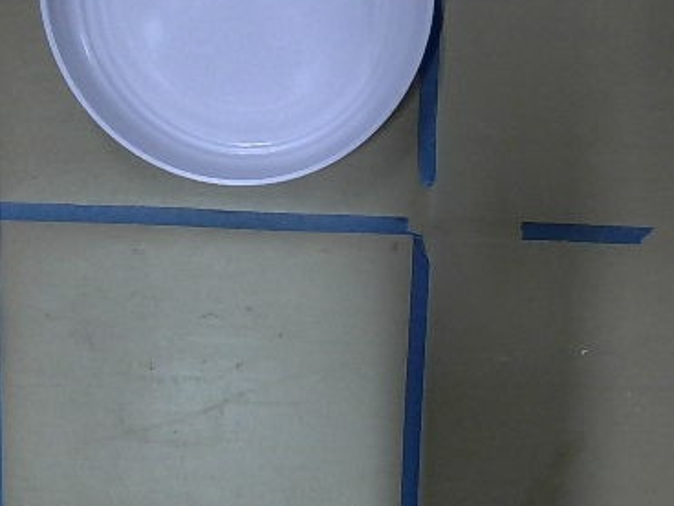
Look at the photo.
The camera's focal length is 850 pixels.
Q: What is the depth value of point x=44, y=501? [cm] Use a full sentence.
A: The estimated depth of point x=44, y=501 from the camera is 50.7 cm.
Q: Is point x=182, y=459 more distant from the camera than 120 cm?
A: no
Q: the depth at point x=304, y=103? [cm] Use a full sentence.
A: Judging by eye, point x=304, y=103 is 46.4 cm from the camera.
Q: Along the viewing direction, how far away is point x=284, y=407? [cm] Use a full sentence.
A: The z-distance from the camera to point x=284, y=407 is 49.2 cm.
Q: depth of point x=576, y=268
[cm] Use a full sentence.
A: From the viewpoint of this photo, point x=576, y=268 is 47.3 cm away.
